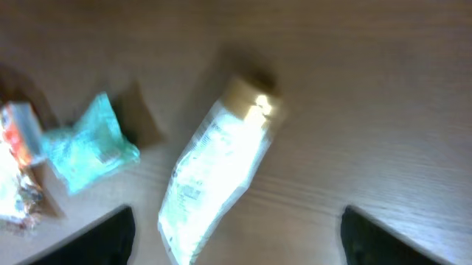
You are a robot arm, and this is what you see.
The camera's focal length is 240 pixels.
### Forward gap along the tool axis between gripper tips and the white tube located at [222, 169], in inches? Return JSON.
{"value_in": 4.1}

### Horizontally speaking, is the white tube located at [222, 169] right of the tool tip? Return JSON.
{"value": false}

